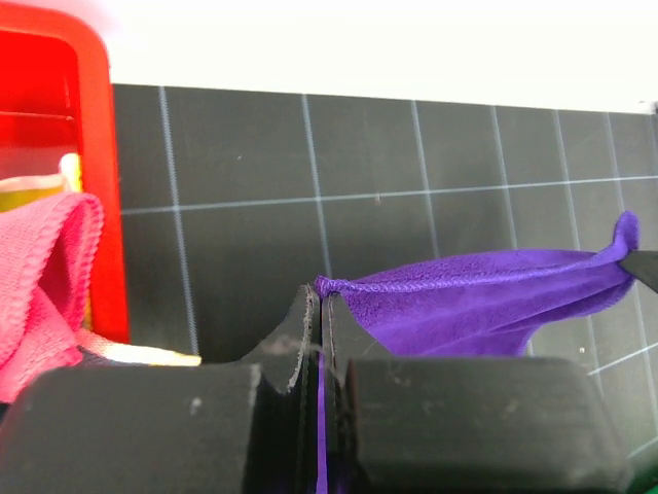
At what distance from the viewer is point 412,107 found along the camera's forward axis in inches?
14.39

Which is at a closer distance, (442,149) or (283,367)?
(283,367)

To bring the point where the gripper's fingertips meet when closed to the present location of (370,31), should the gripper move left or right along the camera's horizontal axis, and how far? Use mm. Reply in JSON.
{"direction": "right", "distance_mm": 31}

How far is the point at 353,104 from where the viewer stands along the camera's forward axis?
0.337 meters

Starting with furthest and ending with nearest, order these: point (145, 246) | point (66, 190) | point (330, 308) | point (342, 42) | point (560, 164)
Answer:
point (560, 164), point (342, 42), point (145, 246), point (66, 190), point (330, 308)

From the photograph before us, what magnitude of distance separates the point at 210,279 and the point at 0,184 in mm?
123

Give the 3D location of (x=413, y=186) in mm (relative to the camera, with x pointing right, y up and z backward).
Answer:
(74, 55, -357)

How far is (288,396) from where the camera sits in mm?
43

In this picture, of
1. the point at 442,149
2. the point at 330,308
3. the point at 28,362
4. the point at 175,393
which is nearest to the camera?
the point at 175,393

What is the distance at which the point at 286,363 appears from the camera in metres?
0.079

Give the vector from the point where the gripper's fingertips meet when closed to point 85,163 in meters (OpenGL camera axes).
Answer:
(-0.103, 0.056, -0.025)

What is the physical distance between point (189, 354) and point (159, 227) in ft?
0.276

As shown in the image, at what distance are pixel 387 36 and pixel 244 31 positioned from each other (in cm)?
10.1

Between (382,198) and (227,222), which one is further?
(382,198)

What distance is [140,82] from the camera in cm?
26.4

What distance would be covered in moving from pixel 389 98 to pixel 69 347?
30.5cm

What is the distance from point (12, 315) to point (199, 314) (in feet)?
0.447

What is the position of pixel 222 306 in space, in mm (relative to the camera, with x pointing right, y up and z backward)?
(-73, -38, -273)

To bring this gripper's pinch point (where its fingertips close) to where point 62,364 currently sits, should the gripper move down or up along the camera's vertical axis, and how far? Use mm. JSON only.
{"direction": "down", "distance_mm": 24}

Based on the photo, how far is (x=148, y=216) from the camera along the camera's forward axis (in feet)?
0.846

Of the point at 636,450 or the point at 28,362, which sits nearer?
the point at 28,362

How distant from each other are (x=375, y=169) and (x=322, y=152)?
0.165ft

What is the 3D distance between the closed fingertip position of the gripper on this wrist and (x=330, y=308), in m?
0.031

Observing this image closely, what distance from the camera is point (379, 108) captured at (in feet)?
1.143

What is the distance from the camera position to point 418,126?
14.41 inches

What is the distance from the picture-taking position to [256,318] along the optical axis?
11.16 inches

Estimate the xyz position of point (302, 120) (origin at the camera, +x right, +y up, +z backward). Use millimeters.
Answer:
(-21, 100, -314)
